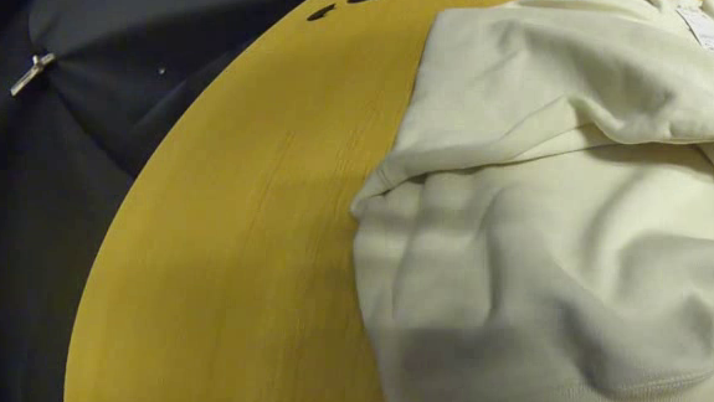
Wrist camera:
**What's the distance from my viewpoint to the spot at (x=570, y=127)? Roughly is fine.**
19 cm

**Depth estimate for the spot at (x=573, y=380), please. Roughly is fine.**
11 cm

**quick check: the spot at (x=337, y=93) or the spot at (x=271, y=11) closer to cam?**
the spot at (x=337, y=93)

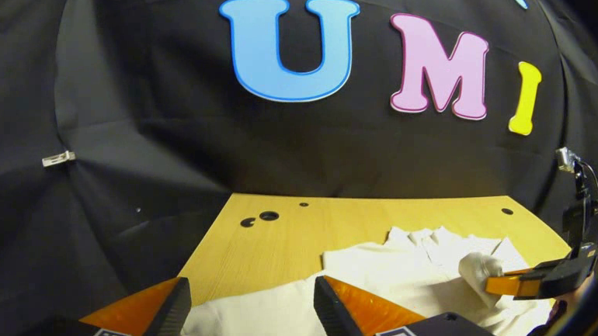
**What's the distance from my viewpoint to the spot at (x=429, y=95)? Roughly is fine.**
60 cm

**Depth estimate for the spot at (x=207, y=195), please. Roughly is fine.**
74 cm

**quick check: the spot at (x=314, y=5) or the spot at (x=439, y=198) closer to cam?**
the spot at (x=314, y=5)

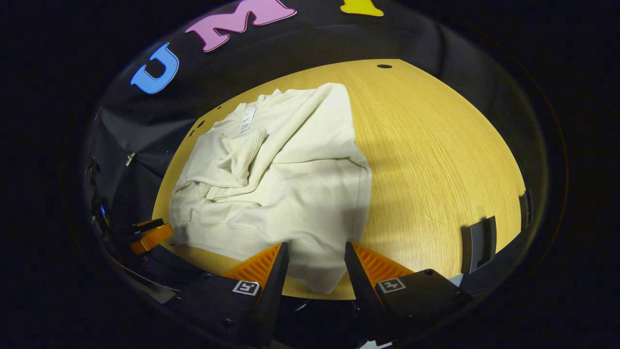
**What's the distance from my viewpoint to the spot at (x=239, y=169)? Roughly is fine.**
22 cm

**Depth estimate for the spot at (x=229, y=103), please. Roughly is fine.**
57 cm

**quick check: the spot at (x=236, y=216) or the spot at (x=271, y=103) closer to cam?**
the spot at (x=236, y=216)

